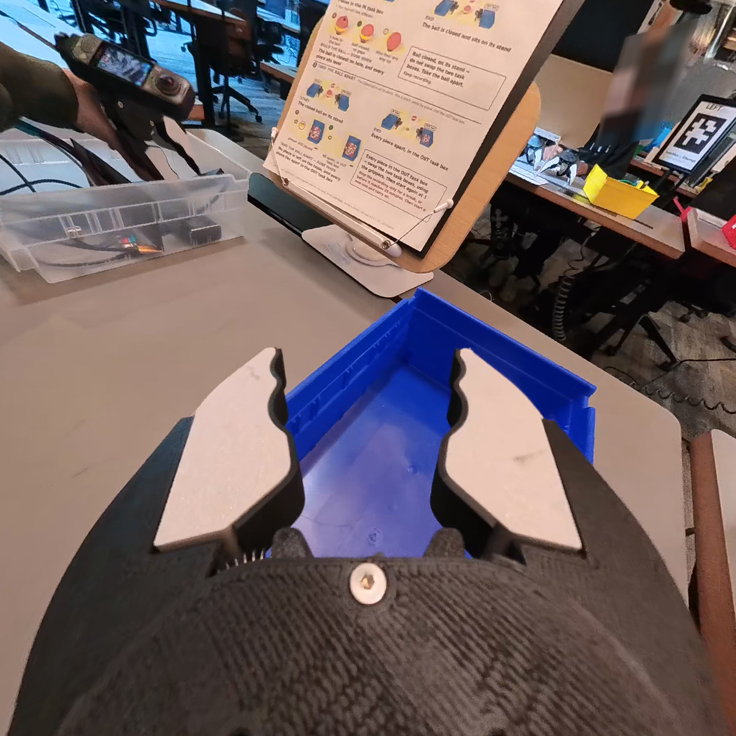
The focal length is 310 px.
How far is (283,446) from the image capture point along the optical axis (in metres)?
0.08

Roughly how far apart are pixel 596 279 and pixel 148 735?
2165mm

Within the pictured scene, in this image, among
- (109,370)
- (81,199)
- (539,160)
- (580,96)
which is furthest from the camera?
(539,160)

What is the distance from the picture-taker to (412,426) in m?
0.35

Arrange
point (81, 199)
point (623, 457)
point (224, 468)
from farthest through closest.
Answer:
1. point (623, 457)
2. point (81, 199)
3. point (224, 468)

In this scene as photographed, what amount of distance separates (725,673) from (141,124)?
0.82 metres

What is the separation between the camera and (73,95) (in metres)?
0.35

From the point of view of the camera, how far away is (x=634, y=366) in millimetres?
1923

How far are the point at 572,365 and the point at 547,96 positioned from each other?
4.314ft

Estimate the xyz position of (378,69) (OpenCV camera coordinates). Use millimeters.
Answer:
(13, -381, 394)

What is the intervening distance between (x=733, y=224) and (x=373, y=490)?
1.90 metres

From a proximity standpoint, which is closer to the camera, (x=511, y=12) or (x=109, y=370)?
(x=109, y=370)

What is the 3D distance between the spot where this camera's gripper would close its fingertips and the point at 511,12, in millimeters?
451

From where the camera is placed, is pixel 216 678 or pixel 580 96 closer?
pixel 216 678

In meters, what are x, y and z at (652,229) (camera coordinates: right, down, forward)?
(1.170, -0.570, 1.269)

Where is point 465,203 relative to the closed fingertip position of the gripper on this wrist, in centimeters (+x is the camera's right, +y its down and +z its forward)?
(11.9, -19.2, 23.0)

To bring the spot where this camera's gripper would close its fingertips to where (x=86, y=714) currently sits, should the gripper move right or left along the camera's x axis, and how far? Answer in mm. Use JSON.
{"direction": "left", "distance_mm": 35}

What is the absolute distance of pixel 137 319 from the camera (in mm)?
354

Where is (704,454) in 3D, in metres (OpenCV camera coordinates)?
(0.471, 0.121, 0.433)

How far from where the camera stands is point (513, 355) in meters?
0.34

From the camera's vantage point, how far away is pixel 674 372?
2000mm

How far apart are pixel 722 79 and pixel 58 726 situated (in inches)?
245.19

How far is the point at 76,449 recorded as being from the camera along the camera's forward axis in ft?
0.83

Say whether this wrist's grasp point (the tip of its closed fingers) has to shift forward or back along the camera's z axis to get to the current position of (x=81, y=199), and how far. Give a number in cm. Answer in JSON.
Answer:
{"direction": "forward", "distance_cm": 18.0}

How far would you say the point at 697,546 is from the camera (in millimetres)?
348

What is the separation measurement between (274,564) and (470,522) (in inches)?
1.63
